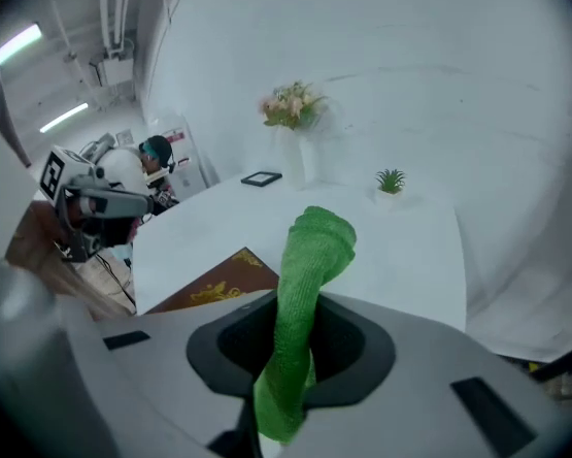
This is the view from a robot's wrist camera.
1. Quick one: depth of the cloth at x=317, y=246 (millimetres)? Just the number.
92
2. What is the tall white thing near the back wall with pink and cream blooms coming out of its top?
It is a white vase holding a bunch of flowers.
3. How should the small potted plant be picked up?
Grip it gently by its white pot rather than by the leaves, and keep it upright.
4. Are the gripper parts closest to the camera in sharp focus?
No, they're blurry.
